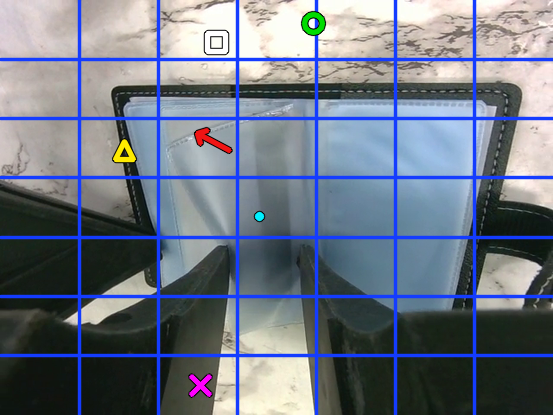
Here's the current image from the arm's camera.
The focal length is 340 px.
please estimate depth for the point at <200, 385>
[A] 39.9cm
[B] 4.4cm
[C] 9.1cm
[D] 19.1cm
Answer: [C]
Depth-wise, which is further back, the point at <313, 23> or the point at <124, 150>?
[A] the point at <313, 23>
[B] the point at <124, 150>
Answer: [B]
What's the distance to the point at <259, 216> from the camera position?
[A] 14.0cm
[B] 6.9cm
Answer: [A]
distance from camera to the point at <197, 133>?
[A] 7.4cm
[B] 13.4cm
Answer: [B]
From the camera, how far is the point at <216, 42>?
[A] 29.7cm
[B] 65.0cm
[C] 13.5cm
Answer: [C]
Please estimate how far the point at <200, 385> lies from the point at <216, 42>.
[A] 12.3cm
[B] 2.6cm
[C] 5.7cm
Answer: [A]
